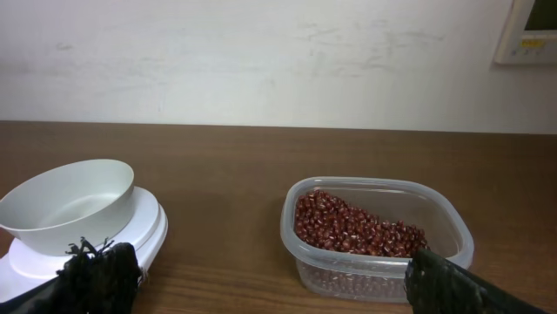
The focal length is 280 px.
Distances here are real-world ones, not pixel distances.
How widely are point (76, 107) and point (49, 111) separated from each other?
0.079 meters

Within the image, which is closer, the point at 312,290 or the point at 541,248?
the point at 312,290

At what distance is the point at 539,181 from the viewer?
0.429 metres

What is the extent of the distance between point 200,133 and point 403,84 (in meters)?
0.432

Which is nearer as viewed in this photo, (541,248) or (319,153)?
(541,248)

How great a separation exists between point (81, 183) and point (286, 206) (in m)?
0.252

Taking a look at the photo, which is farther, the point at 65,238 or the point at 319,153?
the point at 319,153

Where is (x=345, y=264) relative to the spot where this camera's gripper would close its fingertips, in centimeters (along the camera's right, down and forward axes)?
(5.6, 5.2, 13.2)

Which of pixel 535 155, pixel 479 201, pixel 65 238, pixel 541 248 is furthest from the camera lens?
pixel 535 155

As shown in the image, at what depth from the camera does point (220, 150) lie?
541 millimetres

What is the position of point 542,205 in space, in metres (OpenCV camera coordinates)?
(0.362, 0.067, 0.380)

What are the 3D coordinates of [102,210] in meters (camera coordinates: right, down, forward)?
(-0.165, 0.051, 0.265)

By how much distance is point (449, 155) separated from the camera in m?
0.506

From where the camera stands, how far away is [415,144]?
547 millimetres

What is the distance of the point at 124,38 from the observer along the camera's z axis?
0.584m

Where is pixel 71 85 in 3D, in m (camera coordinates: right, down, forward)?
(-0.473, -0.164, 0.647)

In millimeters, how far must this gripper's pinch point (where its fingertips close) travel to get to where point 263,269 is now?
223

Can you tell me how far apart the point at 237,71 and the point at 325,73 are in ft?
0.595

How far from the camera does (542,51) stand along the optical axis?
0.498 metres

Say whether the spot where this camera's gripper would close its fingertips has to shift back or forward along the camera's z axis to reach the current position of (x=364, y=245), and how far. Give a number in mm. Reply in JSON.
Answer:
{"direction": "forward", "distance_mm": 170}

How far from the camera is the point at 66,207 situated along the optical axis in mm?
327

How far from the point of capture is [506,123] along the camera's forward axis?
1.876 ft

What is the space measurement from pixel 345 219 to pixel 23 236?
295mm

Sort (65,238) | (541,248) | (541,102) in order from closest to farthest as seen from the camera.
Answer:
(65,238) < (541,248) < (541,102)

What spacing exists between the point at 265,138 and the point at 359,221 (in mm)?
333

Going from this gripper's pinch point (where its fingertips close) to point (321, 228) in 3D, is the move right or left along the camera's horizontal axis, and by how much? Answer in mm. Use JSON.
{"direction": "right", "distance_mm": 45}

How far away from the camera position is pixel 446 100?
0.566 meters
